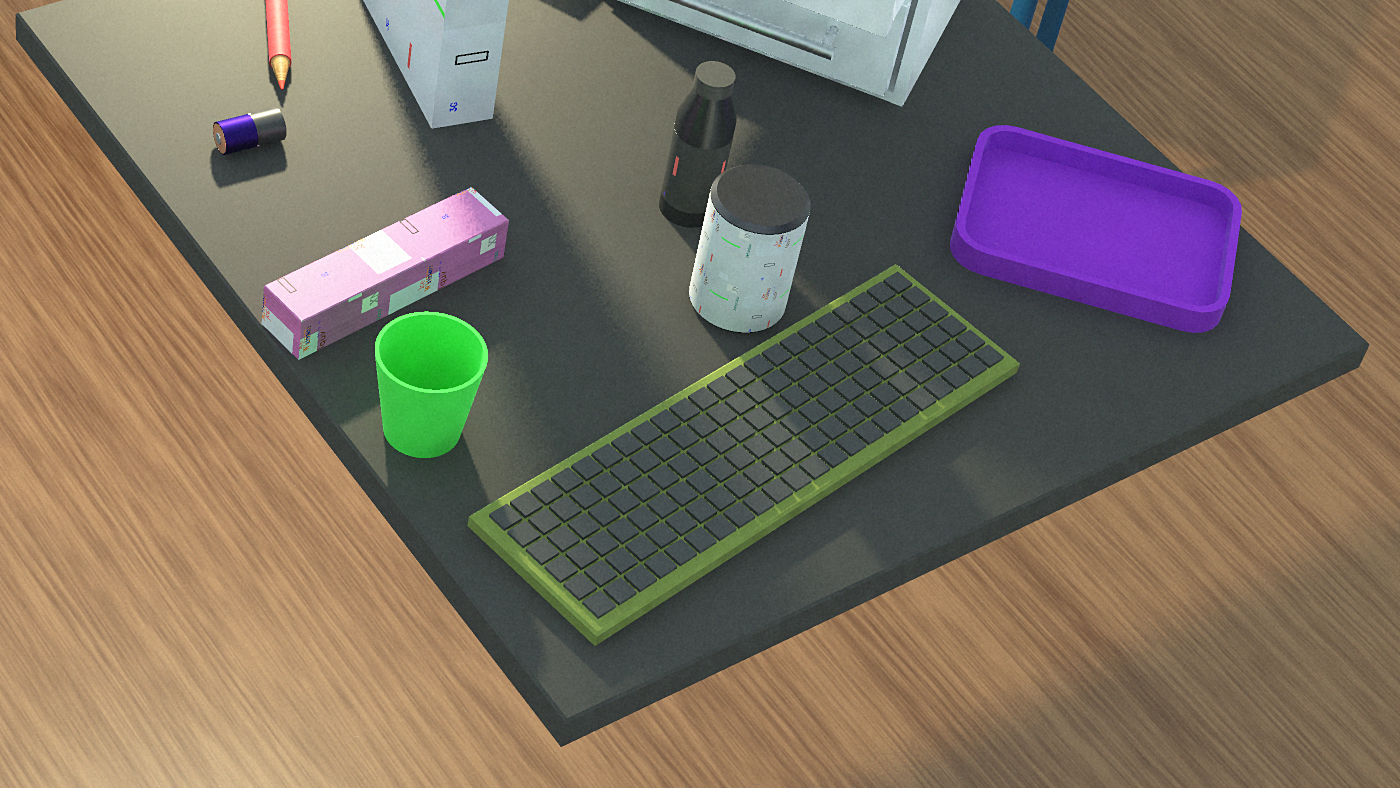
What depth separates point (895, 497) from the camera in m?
1.964

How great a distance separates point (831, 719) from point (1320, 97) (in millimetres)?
1377

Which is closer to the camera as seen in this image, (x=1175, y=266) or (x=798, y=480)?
(x=798, y=480)

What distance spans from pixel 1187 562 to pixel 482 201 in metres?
1.382

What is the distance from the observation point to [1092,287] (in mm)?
2125

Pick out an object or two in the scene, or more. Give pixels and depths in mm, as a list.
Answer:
- battery [249, 130]: 2090 mm
- can [749, 248]: 1988 mm

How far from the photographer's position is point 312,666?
113.27 inches

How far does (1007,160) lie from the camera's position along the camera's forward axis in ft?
7.343

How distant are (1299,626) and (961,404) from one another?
4.064 feet

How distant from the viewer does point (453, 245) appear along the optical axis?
201.3cm

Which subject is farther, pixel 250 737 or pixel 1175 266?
pixel 250 737

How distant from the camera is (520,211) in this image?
2.109 m

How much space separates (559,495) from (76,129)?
1.683 metres

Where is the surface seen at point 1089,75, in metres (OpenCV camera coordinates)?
(0.535, -0.438, 3.780)

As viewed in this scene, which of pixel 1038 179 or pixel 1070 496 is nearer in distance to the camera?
pixel 1070 496

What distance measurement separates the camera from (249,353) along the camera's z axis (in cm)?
317.1

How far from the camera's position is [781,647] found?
2995 mm

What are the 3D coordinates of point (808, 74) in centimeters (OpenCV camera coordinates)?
(9.0, -26.5, 227.9)
